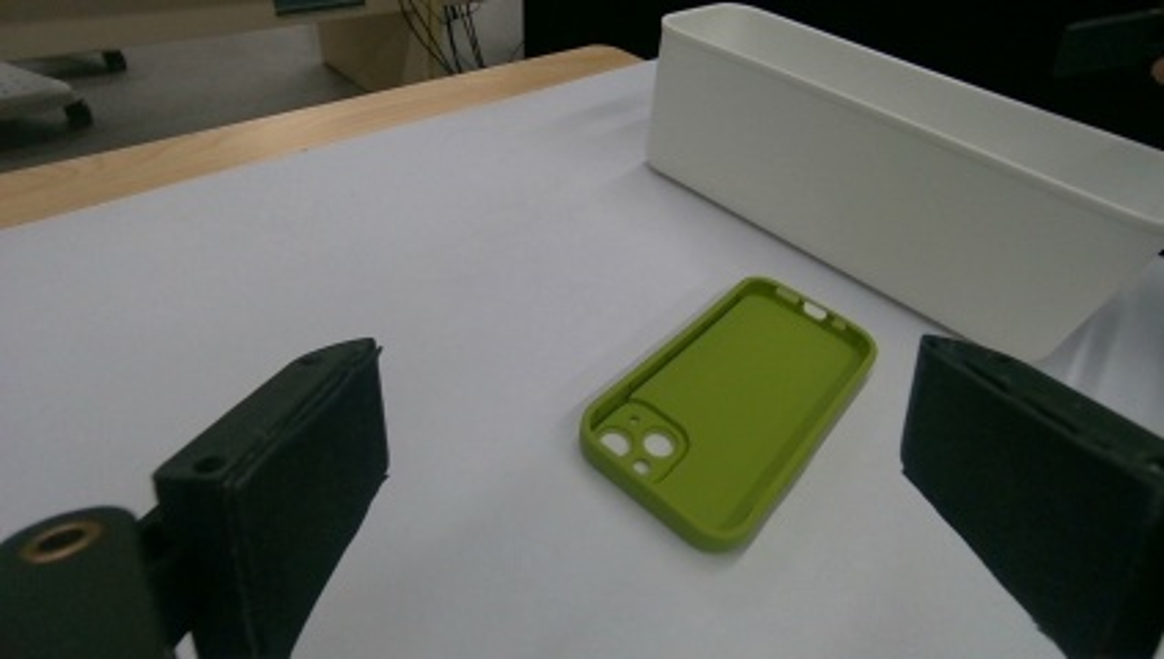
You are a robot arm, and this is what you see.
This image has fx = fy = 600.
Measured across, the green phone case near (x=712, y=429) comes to 76 millimetres.
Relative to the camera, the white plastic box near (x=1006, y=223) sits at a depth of 275 millimetres.
